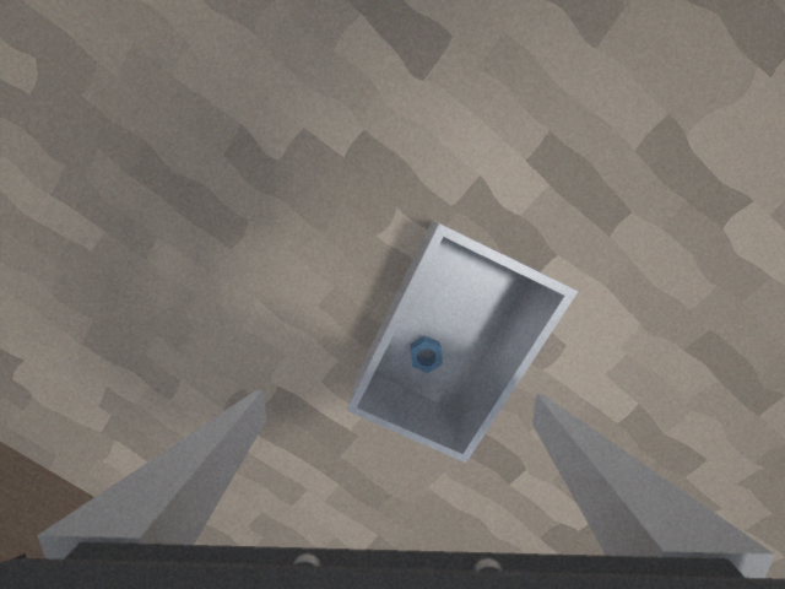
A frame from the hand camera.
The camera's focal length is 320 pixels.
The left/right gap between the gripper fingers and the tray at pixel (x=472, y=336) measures four centimetres to the right.
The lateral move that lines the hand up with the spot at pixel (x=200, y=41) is nine centimetres to the left.
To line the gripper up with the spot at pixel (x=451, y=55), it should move two centimetres to the right and fourteen centimetres up.
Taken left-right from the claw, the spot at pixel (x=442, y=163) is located two centimetres to the right.
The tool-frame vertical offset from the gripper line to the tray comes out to one centimetre up.
